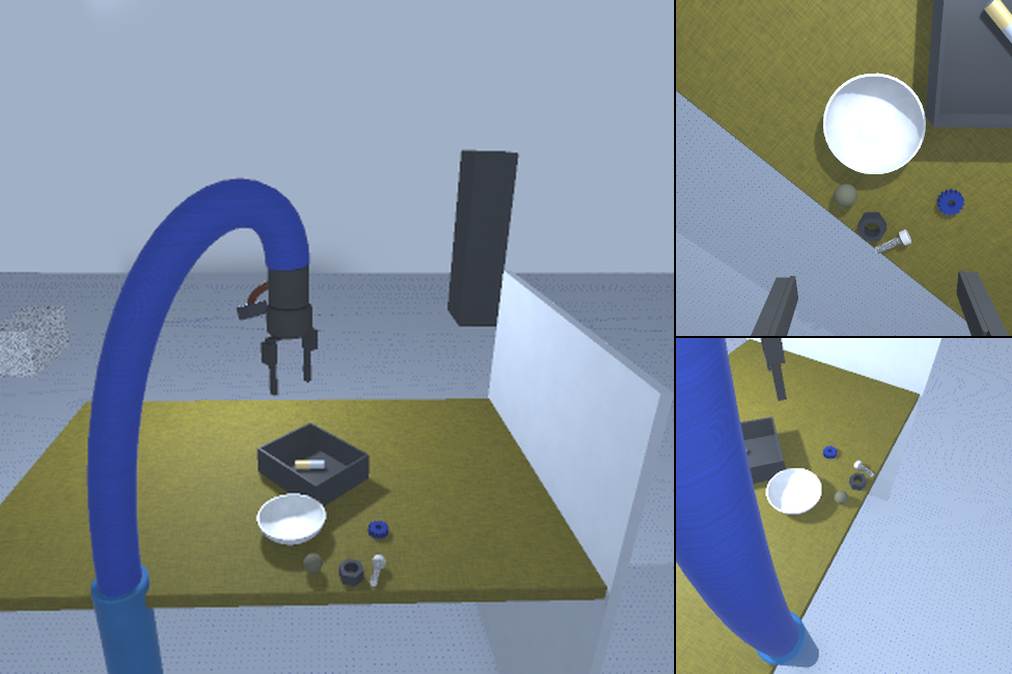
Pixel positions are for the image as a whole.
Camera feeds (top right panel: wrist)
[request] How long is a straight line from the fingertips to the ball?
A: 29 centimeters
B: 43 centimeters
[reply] A
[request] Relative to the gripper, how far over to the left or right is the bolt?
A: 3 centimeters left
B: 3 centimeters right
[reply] B
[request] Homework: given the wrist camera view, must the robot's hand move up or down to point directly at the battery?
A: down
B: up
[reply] B
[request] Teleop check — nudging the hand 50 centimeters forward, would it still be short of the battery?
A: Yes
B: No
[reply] B
